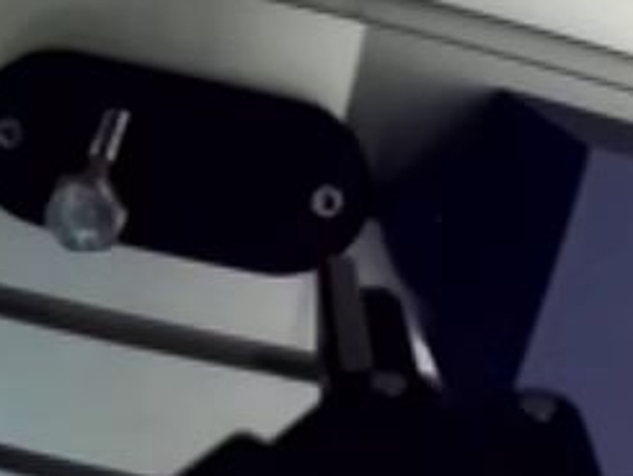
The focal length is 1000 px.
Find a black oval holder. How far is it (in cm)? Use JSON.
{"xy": [244, 184], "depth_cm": 24.5}
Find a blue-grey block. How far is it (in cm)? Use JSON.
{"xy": [623, 267], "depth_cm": 19.4}
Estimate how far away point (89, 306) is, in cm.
27.3
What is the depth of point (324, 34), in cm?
25.1
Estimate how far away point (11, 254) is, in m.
0.263
